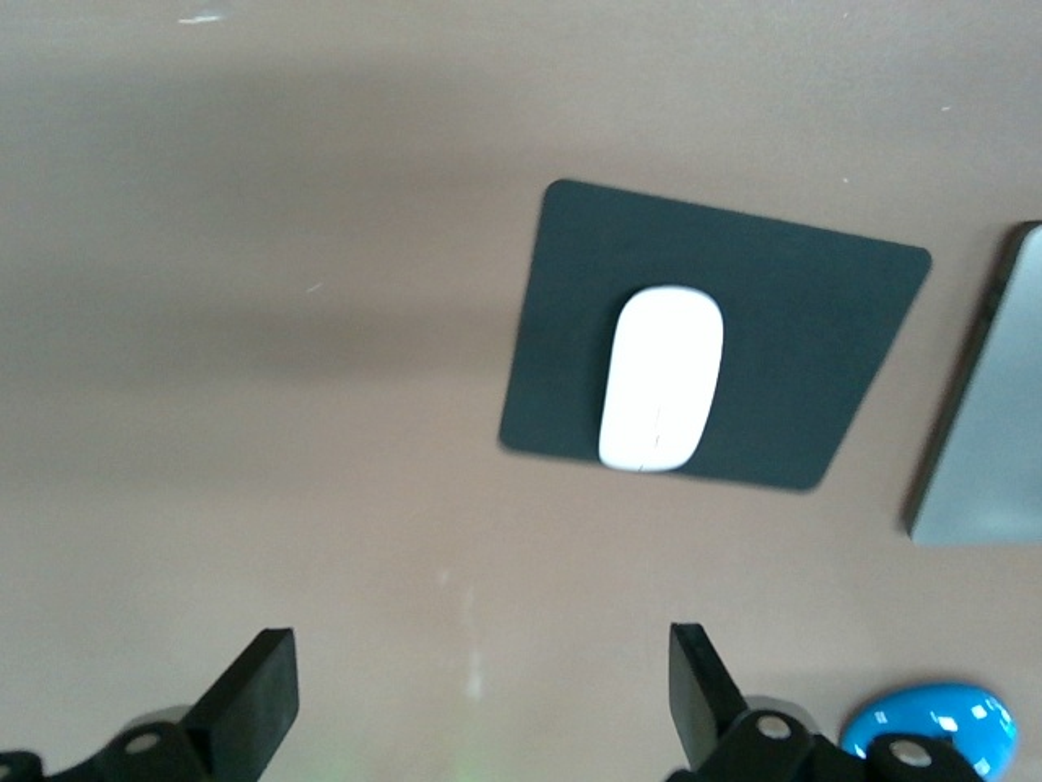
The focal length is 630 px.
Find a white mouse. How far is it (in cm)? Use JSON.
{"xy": [668, 349], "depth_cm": 32.6}
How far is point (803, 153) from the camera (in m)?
0.300
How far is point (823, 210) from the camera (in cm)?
31.4
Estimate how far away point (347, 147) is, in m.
0.295
